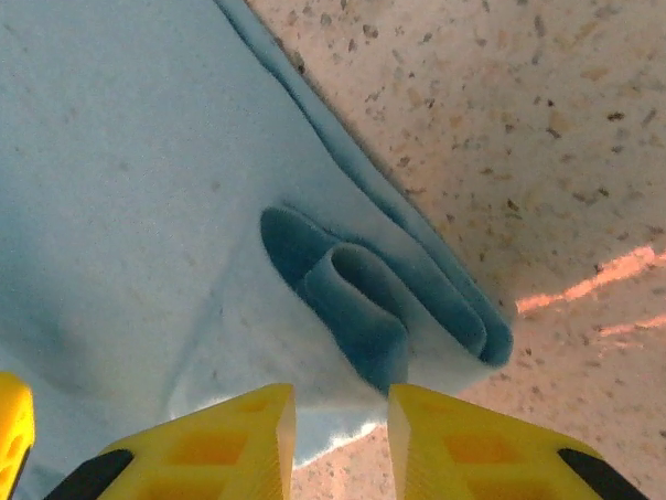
<question>Measured only along the gripper's pointing direction, how far away from the fingertips is the shirt @ (344, 296)? In centimeters, please.</question>
<answer>2.4cm.</answer>
<question>What's the horizontal offset of the shirt @ (344, 296) from the tool tip in this view? In centimeters, please.</question>
<answer>Right: 0.1cm.</answer>
<question>Compute the up-down displacement of the shirt @ (344, 296) from the gripper's pointing axis in the gripper frame. In centimeters, please.</question>
<answer>Up: 1.2cm.</answer>
